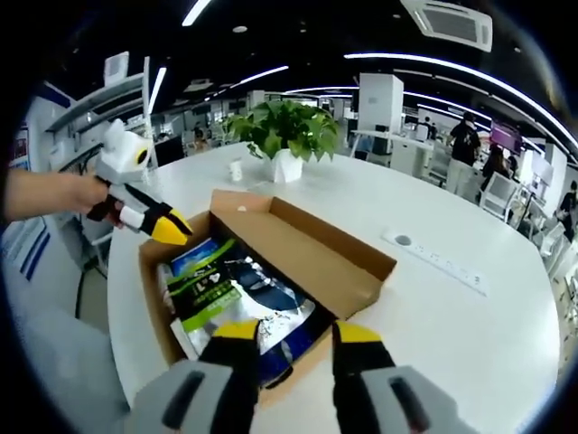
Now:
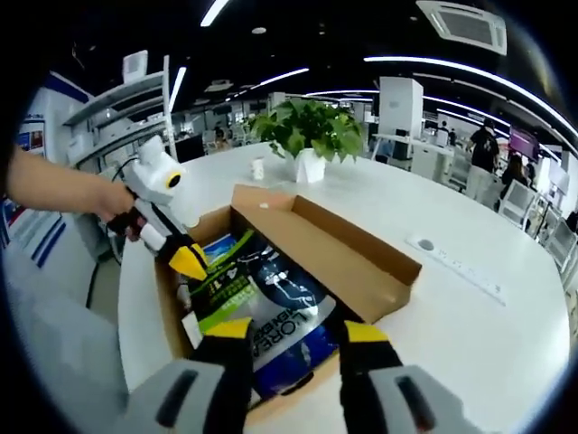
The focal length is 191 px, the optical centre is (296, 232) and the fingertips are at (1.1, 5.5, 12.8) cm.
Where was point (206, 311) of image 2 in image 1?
[190, 312]
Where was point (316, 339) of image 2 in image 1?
[293, 336]
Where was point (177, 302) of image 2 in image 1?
[164, 308]
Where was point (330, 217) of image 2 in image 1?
[307, 217]
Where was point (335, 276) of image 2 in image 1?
[312, 275]
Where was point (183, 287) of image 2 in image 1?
[168, 293]
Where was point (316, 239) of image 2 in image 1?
[293, 239]
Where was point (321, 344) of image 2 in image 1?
[299, 341]
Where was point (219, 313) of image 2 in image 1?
[204, 314]
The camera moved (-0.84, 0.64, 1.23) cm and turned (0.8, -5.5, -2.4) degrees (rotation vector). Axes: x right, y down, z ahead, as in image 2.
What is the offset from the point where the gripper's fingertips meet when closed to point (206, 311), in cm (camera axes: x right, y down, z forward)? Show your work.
Same point in image 1: (190, 312)
Lens distortion: too large to triangulate
Estimated depth ≈ 16.6 cm
Right of the camera ≈ -9.1 cm
Down from the camera ≈ 8.0 cm
Offset = (right, down, depth) − fingertips = (-9.1, 8.0, 16.6) − (1.1, 5.5, 12.8) = (-10.2, 2.5, 3.8) cm
Between the fingers? no
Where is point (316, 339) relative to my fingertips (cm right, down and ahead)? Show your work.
Same point in image 1: (293, 336)
Lens distortion: too large to triangulate
Estimated depth ≈ 13.7 cm
Right of the camera ≈ 1.7 cm
Down from the camera ≈ 8.7 cm
Offset = (right, down, depth) − fingertips = (1.7, 8.7, 13.7) − (1.1, 5.5, 12.8) = (0.6, 3.2, 0.9) cm
Between the fingers? no
